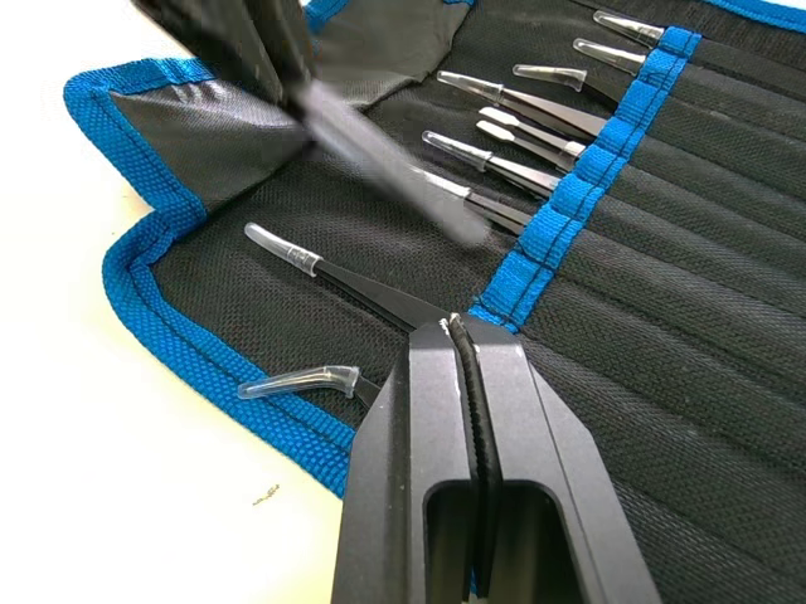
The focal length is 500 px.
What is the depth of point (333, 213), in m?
0.142
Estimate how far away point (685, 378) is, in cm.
11.0
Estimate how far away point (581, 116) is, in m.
0.169
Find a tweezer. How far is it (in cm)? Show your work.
Pixel: (577, 125)
Edges: (438, 77), (599, 131)
Apparent size = √((599 - 438)² + (131 - 77)²) = 170 px
Real size ≈ 6.2 cm
Depth = focal length × real size / apparent size = 500 × 6.2 / 170 = 18.2 cm
